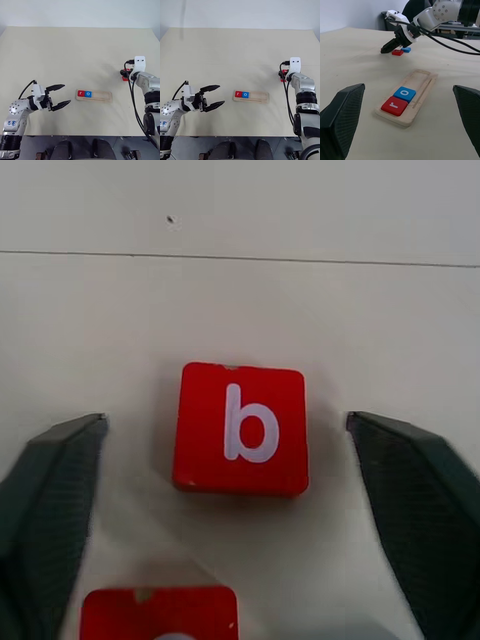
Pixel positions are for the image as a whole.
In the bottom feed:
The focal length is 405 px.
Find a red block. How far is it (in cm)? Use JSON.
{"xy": [157, 612], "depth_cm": 8.5}
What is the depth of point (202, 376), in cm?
10.6
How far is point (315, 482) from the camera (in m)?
0.110
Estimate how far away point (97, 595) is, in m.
0.086
